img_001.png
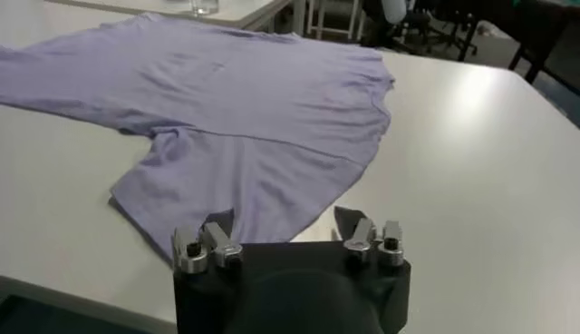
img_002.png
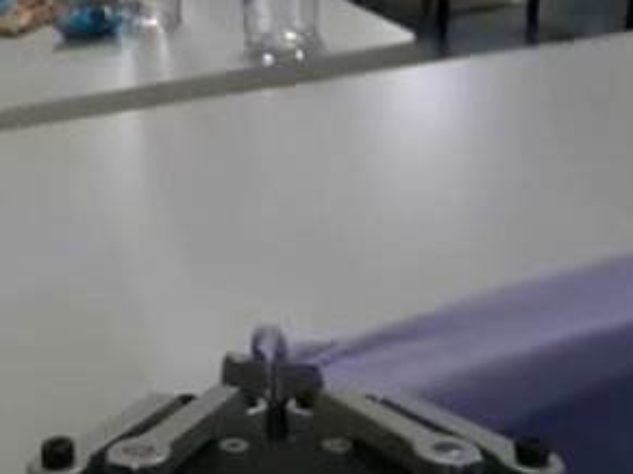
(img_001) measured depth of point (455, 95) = 18 inches.
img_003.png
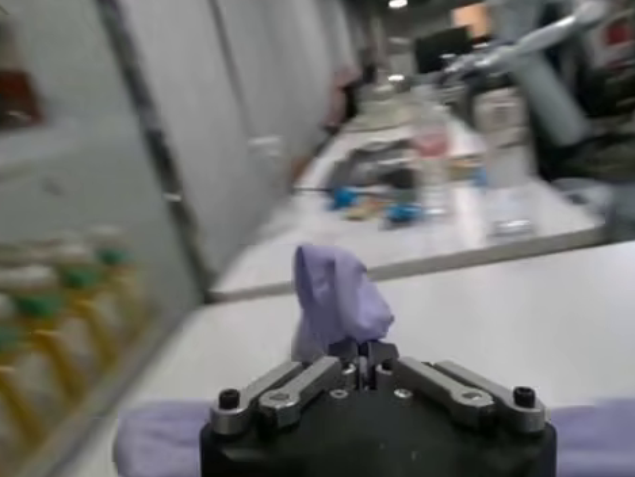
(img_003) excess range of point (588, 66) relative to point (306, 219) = 91 inches.
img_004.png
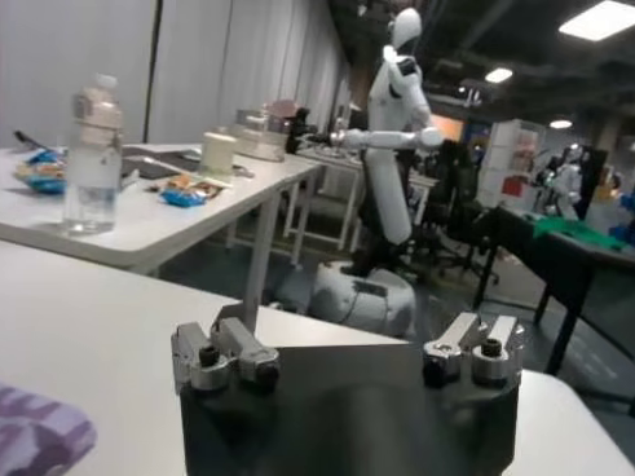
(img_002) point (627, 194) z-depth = 15 inches.
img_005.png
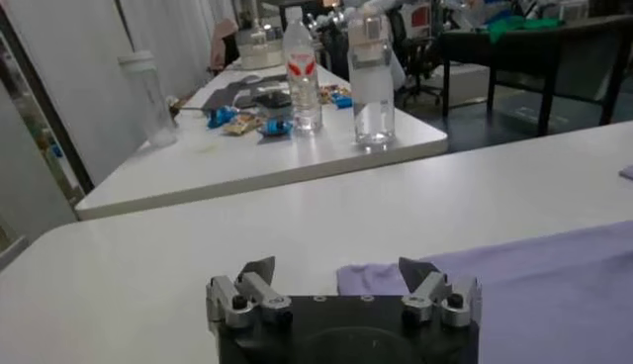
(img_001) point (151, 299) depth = 7 inches.
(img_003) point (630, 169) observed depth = 120 inches.
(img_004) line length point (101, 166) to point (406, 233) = 68 inches.
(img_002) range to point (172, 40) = 26 inches.
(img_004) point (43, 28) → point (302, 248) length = 85 inches.
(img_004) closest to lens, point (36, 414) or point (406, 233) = Point (36, 414).
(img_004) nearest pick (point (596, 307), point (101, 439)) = Point (101, 439).
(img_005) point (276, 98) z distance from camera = 34 inches.
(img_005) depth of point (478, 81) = 157 inches.
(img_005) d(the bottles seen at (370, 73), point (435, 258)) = 12 inches.
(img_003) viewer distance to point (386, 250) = 28 inches.
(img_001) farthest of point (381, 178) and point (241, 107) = Point (241, 107).
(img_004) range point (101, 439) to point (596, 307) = 102 inches.
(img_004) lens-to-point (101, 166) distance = 25 inches.
